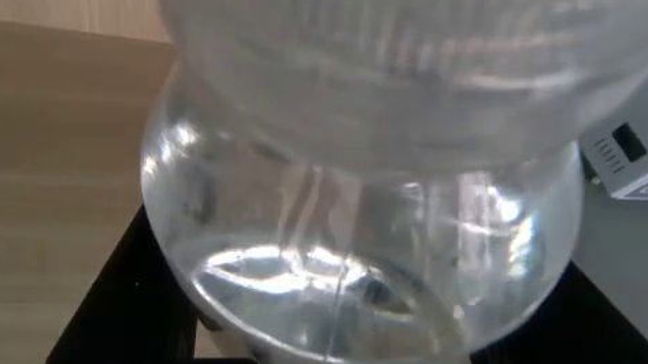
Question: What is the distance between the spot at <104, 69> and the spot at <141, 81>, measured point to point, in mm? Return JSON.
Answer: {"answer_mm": 45}

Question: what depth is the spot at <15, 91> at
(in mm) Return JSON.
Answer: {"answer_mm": 443}

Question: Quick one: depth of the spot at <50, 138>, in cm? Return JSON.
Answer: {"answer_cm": 43.6}

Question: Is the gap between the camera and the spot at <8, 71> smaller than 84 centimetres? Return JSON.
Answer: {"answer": true}

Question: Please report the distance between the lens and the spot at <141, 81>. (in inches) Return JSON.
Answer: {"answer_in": 20.6}

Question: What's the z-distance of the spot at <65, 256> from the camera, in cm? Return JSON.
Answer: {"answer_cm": 38.5}

